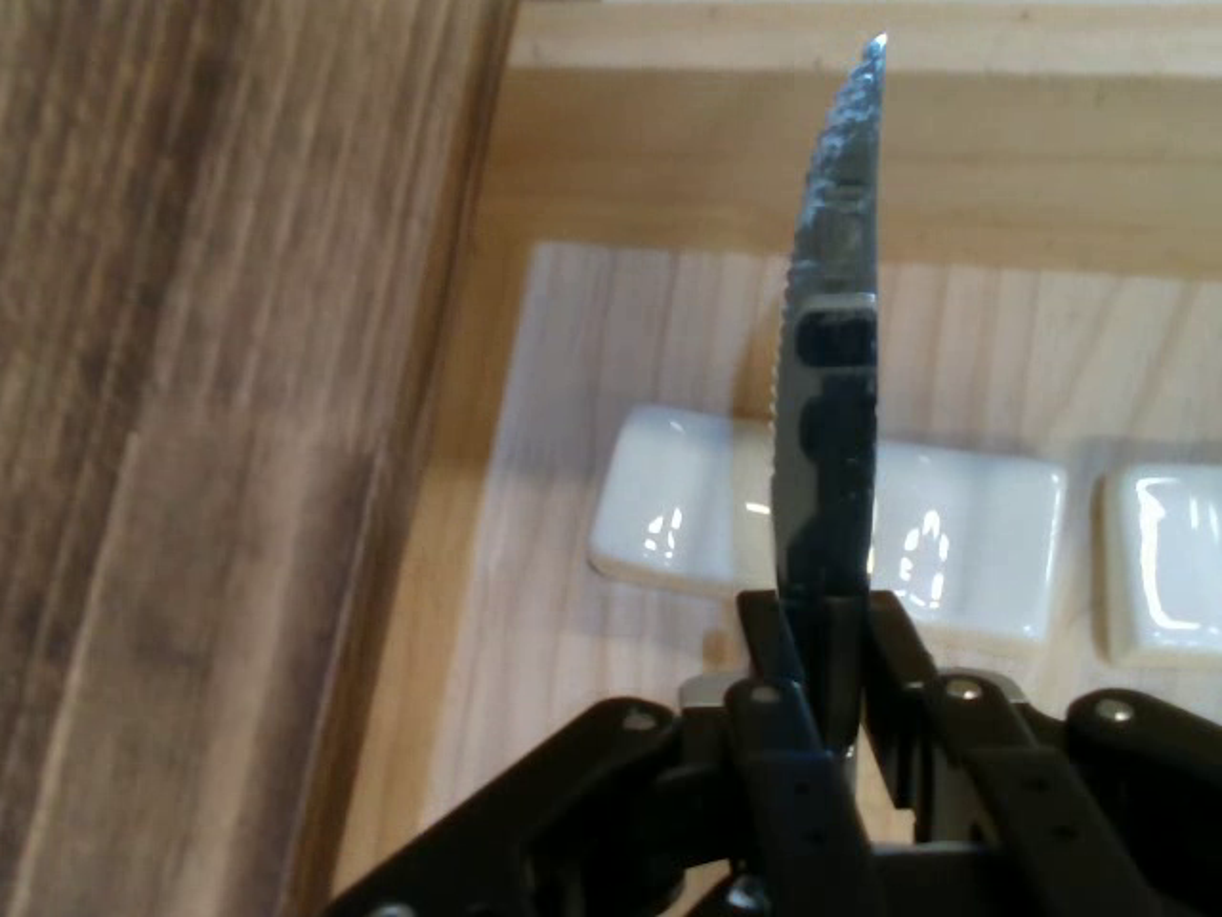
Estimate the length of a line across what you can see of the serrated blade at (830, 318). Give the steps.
Physical size: about 1.2 cm
Endpoints: (783, 317), (875, 320)
Apparent size = sqrt((875 - 783)^2 + (320 - 317)^2) = 92 px
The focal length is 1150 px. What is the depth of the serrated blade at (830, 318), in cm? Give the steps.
Depth = focal length * physical size / apparent size = 1150 * 1.2 / 92 = 15.0 cm
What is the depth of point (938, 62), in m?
0.216
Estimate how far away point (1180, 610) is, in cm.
24.8
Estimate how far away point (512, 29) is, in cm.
23.4
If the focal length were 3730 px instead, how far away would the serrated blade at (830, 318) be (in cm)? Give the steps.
Depth = focal length * physical size / apparent size = 3730 * 1.2 / 92 = 48.7 cm
